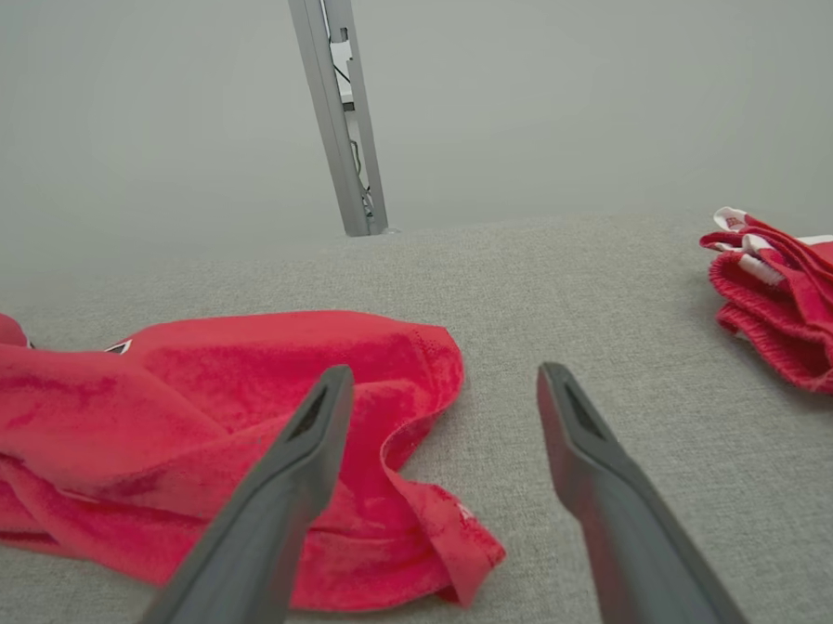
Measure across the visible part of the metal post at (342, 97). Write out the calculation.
Physical size ≈ 6.9 cm
Endpoints: (313, 104), (365, 93)
Size in the image = √((365 − 313)² + (104 − 93)²) = 53 px
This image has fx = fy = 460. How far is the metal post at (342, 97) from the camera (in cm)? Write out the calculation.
Depth = focal length × physical size / size in the image = 460 × 6.9 / 53 = 59.9 cm
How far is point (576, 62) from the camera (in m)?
0.575
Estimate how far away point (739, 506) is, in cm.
16.5
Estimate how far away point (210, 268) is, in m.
0.369
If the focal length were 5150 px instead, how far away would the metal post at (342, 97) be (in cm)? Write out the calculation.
Depth = focal length × physical size / size in the image = 5150 × 6.9 / 53 = 670.5 cm
